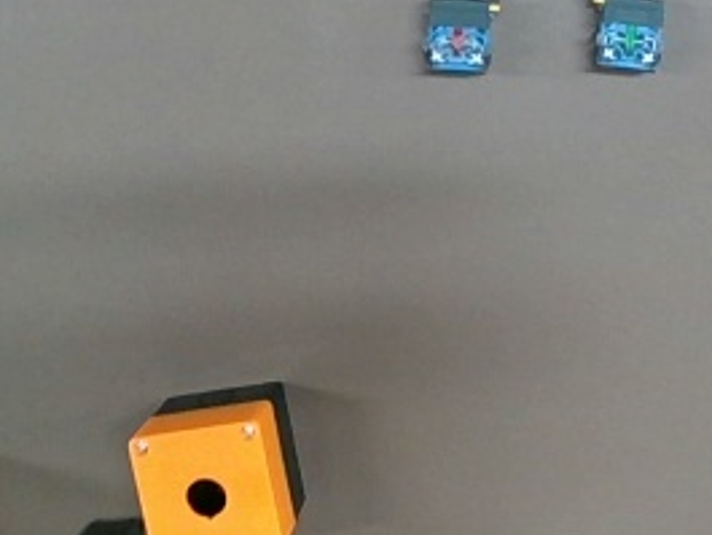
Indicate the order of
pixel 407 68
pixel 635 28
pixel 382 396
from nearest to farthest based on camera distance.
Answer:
pixel 635 28
pixel 407 68
pixel 382 396

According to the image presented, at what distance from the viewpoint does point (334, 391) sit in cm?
63.0

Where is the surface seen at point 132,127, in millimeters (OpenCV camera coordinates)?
(-124, -80, 610)

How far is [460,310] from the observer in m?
0.607

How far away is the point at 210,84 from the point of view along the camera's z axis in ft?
1.959

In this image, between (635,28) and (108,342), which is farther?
(108,342)

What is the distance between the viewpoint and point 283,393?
635 mm

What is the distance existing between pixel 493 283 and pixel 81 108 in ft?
0.830

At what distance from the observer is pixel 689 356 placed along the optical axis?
23.34 inches

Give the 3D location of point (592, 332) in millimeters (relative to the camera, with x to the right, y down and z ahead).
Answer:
(137, 38, 598)

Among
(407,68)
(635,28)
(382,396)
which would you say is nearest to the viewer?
(635,28)

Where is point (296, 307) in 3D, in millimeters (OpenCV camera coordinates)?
(-32, 22, 621)

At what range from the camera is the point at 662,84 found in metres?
0.558

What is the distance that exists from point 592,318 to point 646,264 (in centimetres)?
4.4

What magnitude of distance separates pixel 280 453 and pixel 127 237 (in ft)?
0.495

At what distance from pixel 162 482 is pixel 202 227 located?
140 mm

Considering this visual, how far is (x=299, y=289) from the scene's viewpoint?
0.618 m

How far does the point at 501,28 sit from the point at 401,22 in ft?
0.182

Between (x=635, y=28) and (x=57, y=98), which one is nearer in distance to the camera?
(x=635, y=28)

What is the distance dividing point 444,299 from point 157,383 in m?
0.176

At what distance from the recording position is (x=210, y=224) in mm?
617

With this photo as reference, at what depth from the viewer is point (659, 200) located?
0.574 metres

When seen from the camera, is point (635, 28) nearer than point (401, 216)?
Yes
